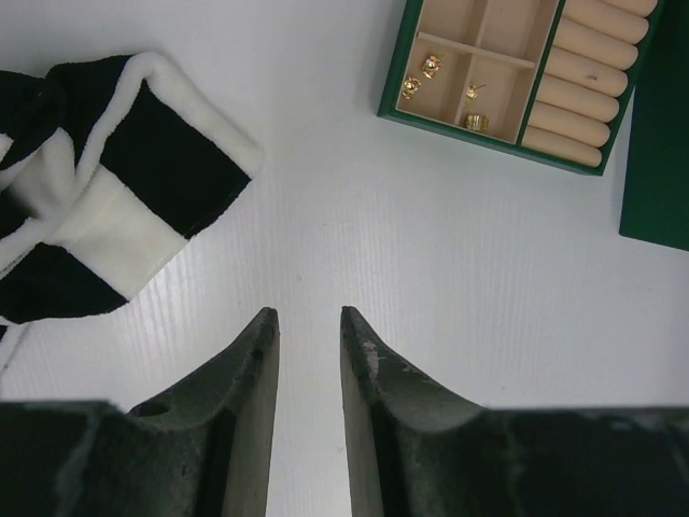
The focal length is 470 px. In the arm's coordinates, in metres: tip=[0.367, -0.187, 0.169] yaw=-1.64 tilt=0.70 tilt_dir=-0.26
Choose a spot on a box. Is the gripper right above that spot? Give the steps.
Box: pixel (533, 70)
Spot straight below the gripper: (271, 242)
Offset right in the picture: about 0.162 m
Offset up in the picture: about 0.105 m
Picture right, in the arm's axes = (cos(yaw), sin(yaw)) = (cos(-1.64), sin(-1.64)) = (-0.069, -0.998)
Picture up, in the arm's axes = (-sin(yaw), cos(yaw)) = (0.998, -0.069)
Move = offset right * picture right + offset up * picture up = 0.162 * (-0.069, -0.998) + 0.105 * (0.998, -0.069) = (0.094, -0.169) m
Target = tip + move = (0.367, -0.187) + (0.094, -0.169) = (0.461, -0.356) m
Distance to move = sqrt(0.094^2 + (-0.169)^2) = 0.193 m
Lined up (within 0.02 m)? 0.193 >= 0.02, so no
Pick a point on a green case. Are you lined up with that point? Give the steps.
Green case: pixel (406, 37)
Spot straight below the gripper: (271, 242)
Offset right in the picture: about 0.080 m
Offset up in the picture: about 0.122 m
Picture right, in the arm's axes = (cos(yaw), sin(yaw)) = (cos(-1.64), sin(-1.64)) = (-0.069, -0.998)
Picture up, in the arm's axes = (-sin(yaw), cos(yaw)) = (0.998, -0.069)
Move = offset right * picture right + offset up * picture up = 0.080 * (-0.069, -0.998) + 0.122 * (0.998, -0.069) = (0.116, -0.088) m
Target = tip + move = (0.367, -0.187) + (0.116, -0.088) = (0.483, -0.275) m
Distance to move = sqrt(0.116^2 + (-0.088)^2) = 0.146 m
Lined up (within 0.02 m)? 0.146 >= 0.02, so no
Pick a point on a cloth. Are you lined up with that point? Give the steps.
Cloth: pixel (39, 185)
Spot straight below the gripper: (271, 242)
Offset right in the picture: about -0.121 m
Offset up in the picture: about 0.040 m
Picture right, in the arm's axes = (cos(yaw), sin(yaw)) = (cos(-1.64), sin(-1.64)) = (-0.069, -0.998)
Picture up, in the arm's axes = (-sin(yaw), cos(yaw)) = (0.998, -0.069)
Move = offset right * picture right + offset up * picture up = -0.121 * (-0.069, -0.998) + 0.040 * (0.998, -0.069) = (0.048, 0.118) m
Target = tip + move = (0.367, -0.187) + (0.048, 0.118) = (0.415, -0.069) m
Distance to move = sqrt(0.048^2 + 0.118^2) = 0.127 m
Lined up (within 0.02 m)? 0.127 >= 0.02, so no
